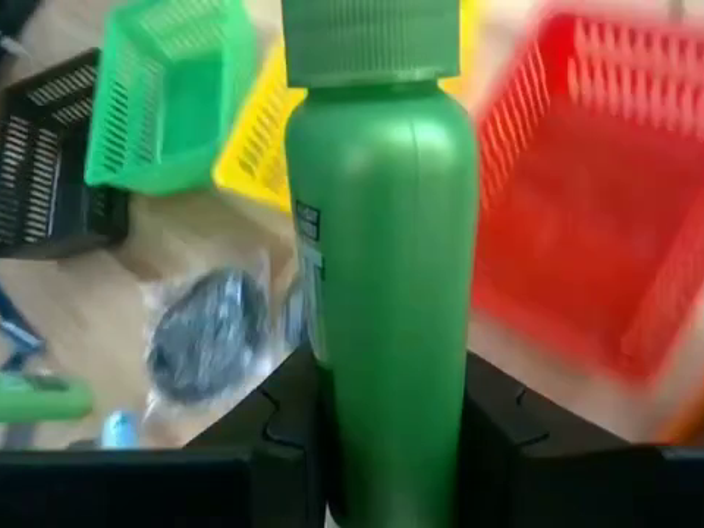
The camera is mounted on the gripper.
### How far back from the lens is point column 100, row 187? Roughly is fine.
Looks like 33 cm.

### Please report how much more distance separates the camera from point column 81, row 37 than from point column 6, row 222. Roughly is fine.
Just about 10 cm.

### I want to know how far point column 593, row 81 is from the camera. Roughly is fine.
Approximately 25 cm.

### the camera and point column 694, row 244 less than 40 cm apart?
Yes.

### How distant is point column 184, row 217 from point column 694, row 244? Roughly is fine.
31 cm

